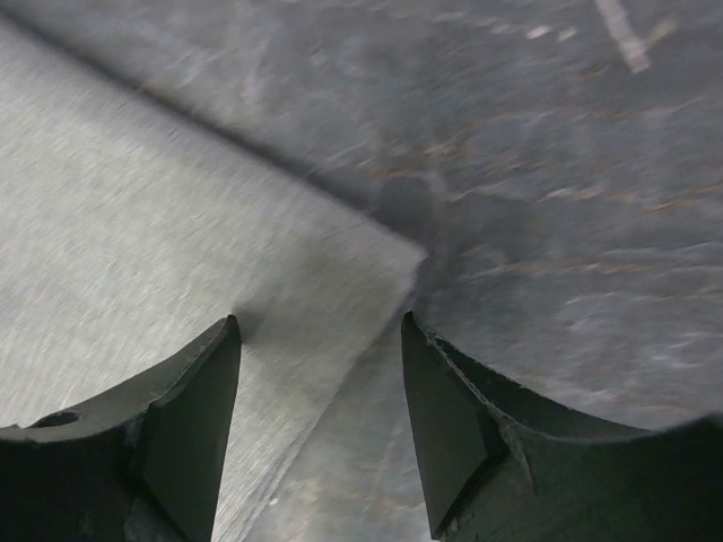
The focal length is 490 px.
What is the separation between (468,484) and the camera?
3.29 inches

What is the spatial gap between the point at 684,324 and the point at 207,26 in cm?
16.1

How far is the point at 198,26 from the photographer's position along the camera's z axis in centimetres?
13.2

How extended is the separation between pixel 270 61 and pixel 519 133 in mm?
71

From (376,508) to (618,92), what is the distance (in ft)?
0.506

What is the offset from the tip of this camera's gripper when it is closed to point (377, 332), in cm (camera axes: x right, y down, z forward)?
(1.8, 0.2, 0.8)

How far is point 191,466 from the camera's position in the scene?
0.094 metres

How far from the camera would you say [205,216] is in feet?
0.489

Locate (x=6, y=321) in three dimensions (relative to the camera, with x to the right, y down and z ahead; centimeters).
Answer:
(-12.9, 1.8, 16.6)

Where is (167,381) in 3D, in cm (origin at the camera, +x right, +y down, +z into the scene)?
(-3.8, 2.1, 9.2)

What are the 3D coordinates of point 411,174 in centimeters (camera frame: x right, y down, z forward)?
(1.4, -2.8, 14.1)

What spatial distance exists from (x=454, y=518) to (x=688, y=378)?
10.3cm

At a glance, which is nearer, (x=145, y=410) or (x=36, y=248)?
(x=145, y=410)

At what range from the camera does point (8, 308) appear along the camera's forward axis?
6.48 inches

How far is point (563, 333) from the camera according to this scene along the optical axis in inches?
6.01

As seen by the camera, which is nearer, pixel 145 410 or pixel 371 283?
pixel 145 410

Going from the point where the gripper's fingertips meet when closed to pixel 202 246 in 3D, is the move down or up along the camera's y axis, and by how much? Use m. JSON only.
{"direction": "up", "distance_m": 0.025}

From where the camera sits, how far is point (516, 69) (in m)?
0.131

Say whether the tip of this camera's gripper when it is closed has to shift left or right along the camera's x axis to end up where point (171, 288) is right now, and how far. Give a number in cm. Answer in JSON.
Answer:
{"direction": "left", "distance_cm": 5.0}

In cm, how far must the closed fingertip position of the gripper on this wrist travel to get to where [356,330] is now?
1.4

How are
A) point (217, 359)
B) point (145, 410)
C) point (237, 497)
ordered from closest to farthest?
1. point (145, 410)
2. point (217, 359)
3. point (237, 497)

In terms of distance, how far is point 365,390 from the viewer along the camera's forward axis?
0.164 metres

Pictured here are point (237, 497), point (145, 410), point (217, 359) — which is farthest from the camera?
point (237, 497)

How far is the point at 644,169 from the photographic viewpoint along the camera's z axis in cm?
13.7

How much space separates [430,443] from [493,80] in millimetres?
94

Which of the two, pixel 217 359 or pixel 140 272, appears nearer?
pixel 217 359

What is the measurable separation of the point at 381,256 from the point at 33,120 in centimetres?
11.6
